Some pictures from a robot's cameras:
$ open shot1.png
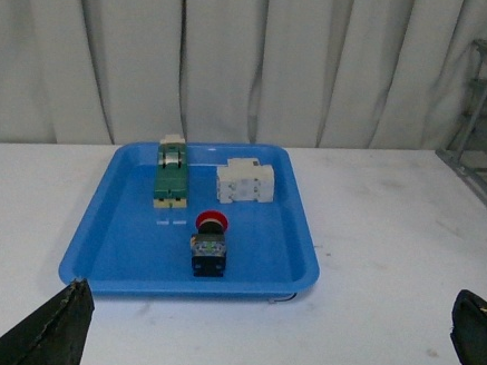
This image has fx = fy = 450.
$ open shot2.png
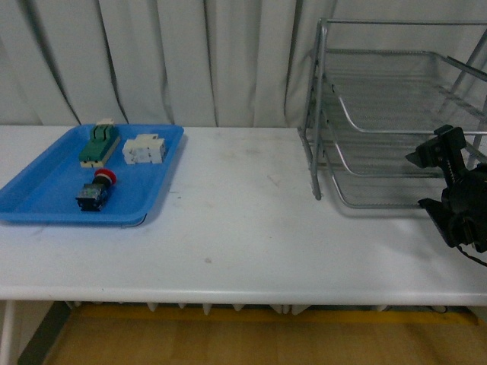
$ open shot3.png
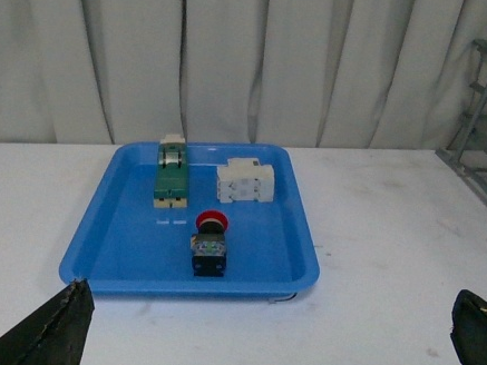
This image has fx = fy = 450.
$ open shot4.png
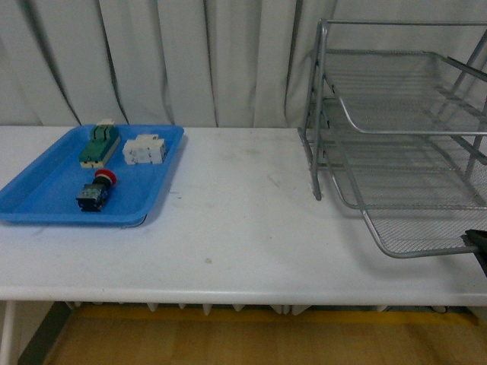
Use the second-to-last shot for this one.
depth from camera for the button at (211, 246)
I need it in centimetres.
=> 48.0 centimeters.
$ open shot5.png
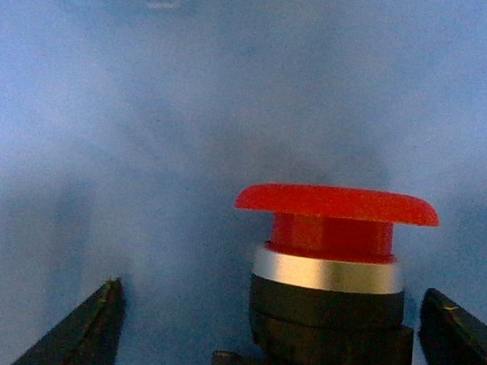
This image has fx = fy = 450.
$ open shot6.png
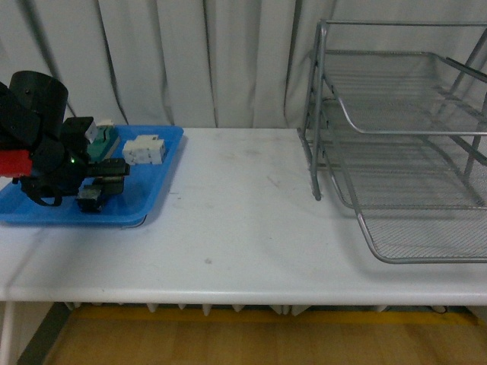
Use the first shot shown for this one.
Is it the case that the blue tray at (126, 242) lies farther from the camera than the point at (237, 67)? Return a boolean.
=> False
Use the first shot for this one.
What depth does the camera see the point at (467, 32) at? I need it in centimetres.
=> 66.5 centimeters.
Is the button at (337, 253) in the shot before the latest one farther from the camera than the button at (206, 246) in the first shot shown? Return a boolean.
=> False
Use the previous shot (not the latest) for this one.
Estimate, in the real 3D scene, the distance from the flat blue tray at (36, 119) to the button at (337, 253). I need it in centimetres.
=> 8.1 centimeters.
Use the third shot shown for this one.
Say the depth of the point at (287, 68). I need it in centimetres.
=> 68.8 centimeters.
